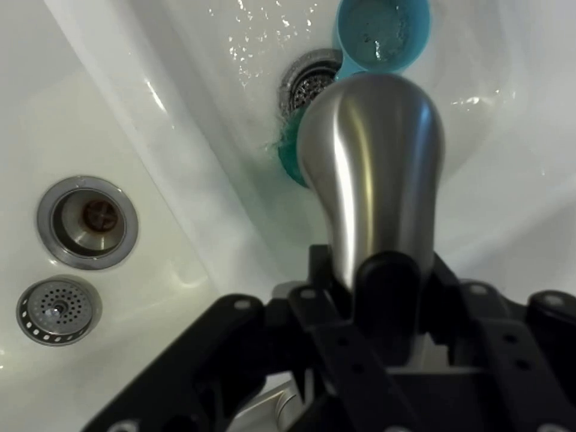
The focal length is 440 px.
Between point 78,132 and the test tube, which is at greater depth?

Test tube not found.

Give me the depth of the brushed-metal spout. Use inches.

5.6 inches.

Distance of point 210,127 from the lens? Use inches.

16.1 inches.

